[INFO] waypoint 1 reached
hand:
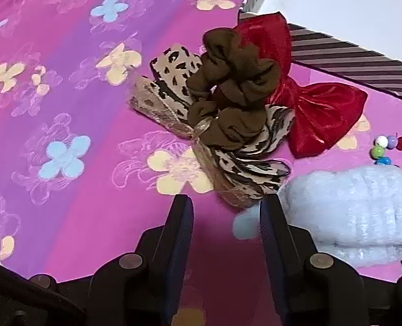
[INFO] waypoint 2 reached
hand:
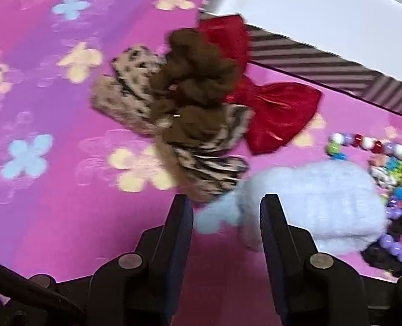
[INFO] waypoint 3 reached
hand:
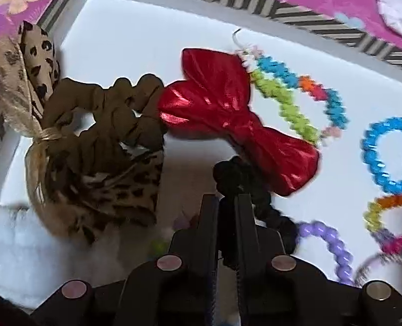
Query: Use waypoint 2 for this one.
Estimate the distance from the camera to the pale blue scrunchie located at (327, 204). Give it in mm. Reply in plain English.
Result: The depth is 153 millimetres.
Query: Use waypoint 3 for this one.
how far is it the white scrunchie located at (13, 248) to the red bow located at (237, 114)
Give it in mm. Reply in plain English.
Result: About 139 millimetres apart.
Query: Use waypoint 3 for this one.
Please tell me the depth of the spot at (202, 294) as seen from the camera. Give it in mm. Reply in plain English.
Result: The spot at (202, 294) sits about 76 millimetres away.
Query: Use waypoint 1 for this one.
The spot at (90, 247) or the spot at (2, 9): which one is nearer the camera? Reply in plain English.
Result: The spot at (90, 247) is the nearer one.
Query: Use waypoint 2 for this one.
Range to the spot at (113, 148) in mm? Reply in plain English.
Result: Roughly 201 millimetres from the viewpoint.
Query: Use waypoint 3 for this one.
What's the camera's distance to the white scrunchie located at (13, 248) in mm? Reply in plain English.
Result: Looks like 120 millimetres.
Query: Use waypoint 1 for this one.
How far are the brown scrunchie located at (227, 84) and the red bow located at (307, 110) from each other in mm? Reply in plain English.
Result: It comes to 68 millimetres.
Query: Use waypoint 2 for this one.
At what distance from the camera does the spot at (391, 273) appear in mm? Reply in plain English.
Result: That's 169 millimetres.
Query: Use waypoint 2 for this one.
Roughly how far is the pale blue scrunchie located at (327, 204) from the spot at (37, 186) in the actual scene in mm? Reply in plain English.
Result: Around 179 millimetres, point to point.
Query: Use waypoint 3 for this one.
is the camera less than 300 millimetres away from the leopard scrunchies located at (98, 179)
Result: yes
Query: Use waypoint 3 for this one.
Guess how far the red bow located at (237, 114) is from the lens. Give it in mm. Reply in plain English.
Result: It's 171 millimetres away.
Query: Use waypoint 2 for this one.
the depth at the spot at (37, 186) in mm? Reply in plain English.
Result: Estimated at 184 millimetres.
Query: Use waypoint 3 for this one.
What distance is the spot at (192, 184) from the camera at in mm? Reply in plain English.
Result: It's about 179 millimetres away.
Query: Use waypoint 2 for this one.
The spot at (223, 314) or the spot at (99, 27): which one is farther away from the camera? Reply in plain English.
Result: The spot at (99, 27), by depth.
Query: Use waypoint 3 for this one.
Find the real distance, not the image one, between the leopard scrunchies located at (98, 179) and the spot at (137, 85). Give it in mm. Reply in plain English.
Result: Somewhere around 59 millimetres.
